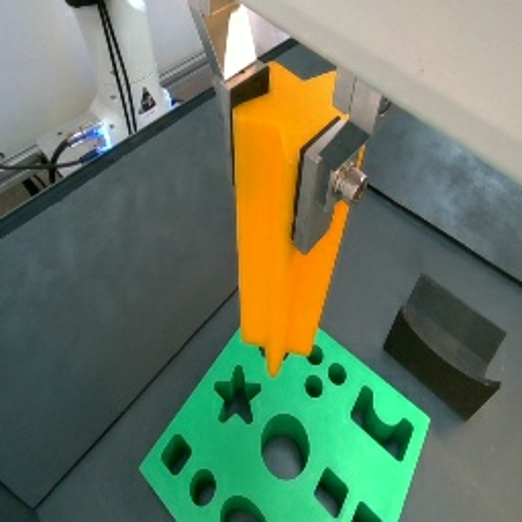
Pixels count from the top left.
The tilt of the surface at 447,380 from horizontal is 88 deg.
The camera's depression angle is 48 deg.
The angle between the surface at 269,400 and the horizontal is 0 deg.
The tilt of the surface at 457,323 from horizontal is 51 deg.
